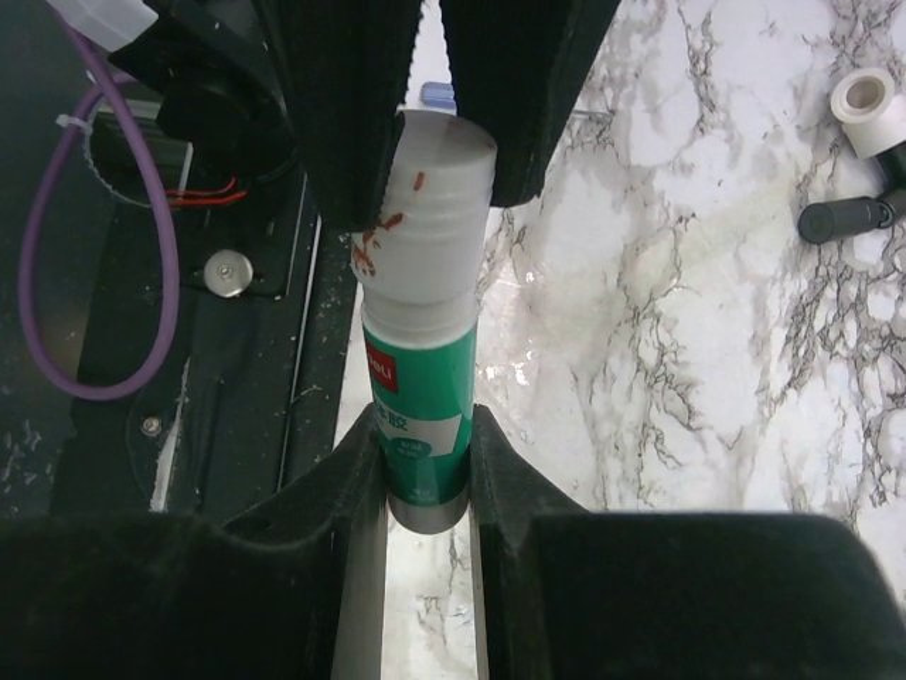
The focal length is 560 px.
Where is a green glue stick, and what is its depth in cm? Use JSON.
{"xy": [416, 262], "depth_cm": 7.7}
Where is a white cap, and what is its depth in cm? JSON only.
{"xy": [867, 102], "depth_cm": 37.4}
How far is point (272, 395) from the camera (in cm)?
33.7
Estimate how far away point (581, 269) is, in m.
0.37
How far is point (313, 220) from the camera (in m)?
0.36
